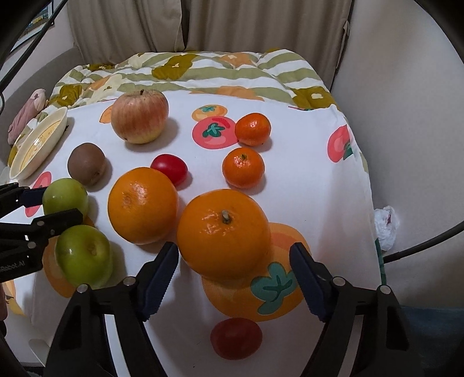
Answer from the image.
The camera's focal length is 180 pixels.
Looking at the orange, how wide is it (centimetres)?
5.7 cm
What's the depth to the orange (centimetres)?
9.4 cm
